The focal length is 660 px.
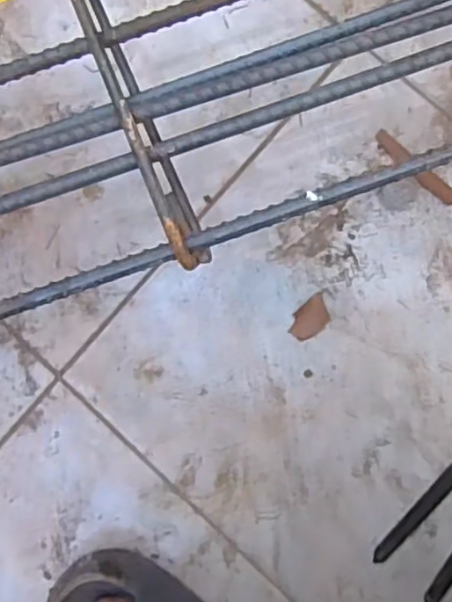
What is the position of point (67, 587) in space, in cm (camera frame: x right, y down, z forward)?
(-12.5, 21.7, 58.4)

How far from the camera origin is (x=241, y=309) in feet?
1.94

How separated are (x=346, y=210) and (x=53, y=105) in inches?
11.24

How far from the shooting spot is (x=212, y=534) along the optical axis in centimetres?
61.6

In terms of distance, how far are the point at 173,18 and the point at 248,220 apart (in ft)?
0.43

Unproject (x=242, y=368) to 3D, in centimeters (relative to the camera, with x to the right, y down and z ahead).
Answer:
(1.4, 5.3, 59.6)

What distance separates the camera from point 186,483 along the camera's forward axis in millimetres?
611

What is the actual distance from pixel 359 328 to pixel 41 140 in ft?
1.06

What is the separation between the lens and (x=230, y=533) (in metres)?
0.61

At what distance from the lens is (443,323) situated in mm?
581

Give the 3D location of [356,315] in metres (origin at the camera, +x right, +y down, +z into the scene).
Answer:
(0.114, 0.008, 0.586)

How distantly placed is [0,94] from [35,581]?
42.5 centimetres

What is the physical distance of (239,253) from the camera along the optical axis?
1.924ft

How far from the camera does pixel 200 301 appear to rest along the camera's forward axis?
1.943 feet

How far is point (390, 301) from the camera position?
0.58 m

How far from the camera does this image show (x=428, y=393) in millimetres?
589

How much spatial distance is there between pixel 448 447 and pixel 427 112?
0.29 metres
